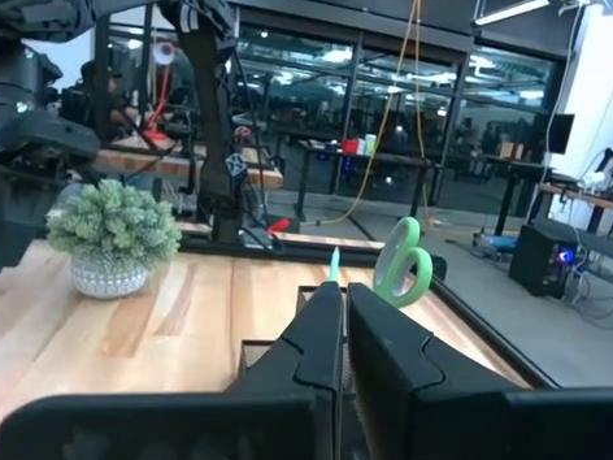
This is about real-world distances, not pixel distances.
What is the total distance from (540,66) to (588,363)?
10.772 ft

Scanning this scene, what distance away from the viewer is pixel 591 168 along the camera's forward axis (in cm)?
354.5

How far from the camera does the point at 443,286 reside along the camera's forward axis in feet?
2.421

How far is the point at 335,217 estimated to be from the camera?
4502mm

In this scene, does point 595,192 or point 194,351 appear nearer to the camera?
point 194,351

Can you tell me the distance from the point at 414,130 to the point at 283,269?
4.020m

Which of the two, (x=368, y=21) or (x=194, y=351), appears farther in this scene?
(x=368, y=21)

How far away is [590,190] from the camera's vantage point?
3359 mm

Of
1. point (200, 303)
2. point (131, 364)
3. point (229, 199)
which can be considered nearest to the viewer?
point (131, 364)

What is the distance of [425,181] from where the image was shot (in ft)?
15.329

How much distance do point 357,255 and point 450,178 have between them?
4.201 m

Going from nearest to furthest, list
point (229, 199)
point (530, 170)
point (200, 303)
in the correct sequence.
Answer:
point (200, 303)
point (229, 199)
point (530, 170)

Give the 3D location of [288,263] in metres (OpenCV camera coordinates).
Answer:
(-0.031, 0.060, 0.767)

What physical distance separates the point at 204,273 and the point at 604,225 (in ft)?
12.760

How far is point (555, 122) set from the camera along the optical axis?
3660 millimetres

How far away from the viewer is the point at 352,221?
4448 millimetres

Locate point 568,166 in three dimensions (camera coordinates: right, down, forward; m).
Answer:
(2.399, -0.576, 3.794)

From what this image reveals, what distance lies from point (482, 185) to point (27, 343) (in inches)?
193.05

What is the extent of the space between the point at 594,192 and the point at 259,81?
3.093m

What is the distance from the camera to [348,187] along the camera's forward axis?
4.676 meters

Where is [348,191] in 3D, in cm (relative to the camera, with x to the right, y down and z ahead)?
(47.2, -42.6, 468.9)

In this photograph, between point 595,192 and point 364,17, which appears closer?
point 595,192

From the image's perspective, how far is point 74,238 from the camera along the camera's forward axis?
1.606 ft
